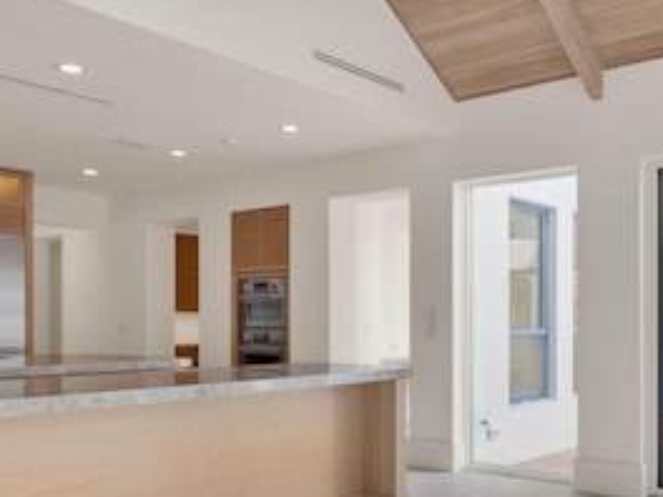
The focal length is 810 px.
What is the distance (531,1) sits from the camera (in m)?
5.03

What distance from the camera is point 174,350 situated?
8877 millimetres

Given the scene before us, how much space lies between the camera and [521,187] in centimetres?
710

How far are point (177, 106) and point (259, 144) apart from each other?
1.14m

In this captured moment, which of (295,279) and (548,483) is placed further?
(295,279)

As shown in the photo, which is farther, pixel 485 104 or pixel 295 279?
pixel 295 279

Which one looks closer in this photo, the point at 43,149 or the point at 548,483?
the point at 548,483

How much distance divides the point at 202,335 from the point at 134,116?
289cm

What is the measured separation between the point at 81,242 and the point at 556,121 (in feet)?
19.6

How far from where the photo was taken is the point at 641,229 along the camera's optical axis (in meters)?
4.96

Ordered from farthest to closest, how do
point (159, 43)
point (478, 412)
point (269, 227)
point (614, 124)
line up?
point (269, 227)
point (478, 412)
point (614, 124)
point (159, 43)

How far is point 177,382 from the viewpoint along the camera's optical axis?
3857 mm

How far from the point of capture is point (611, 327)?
5043 mm

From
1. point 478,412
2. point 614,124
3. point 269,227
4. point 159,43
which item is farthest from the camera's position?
point 269,227

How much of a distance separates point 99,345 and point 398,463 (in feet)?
17.4

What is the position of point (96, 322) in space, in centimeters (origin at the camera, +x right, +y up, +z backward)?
(-249, -85, -927)

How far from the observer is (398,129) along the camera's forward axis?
19.5 feet

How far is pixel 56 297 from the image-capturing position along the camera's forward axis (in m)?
10.5

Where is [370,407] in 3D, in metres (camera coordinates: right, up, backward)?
(0.25, -0.98, -4.87)

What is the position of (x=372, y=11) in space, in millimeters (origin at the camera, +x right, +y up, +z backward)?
(300, 1504, -5402)

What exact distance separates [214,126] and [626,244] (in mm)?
2936

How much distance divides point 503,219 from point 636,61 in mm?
2008

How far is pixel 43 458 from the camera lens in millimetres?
3447
